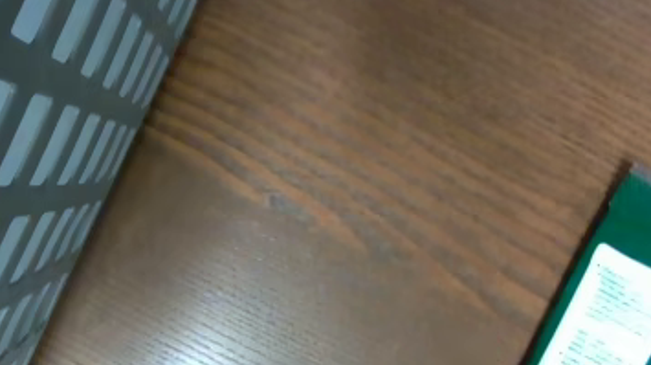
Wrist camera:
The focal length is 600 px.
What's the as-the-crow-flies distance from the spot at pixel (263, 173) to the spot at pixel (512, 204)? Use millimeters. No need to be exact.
Roughly 136 millimeters.
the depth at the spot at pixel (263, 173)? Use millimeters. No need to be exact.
Roughly 322 millimeters.
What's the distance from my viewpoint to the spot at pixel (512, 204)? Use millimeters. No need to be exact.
Roughly 324 millimeters.
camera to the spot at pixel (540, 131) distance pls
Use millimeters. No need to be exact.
Roughly 325 millimeters.
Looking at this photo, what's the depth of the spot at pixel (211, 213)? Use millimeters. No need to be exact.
Roughly 321 millimeters.
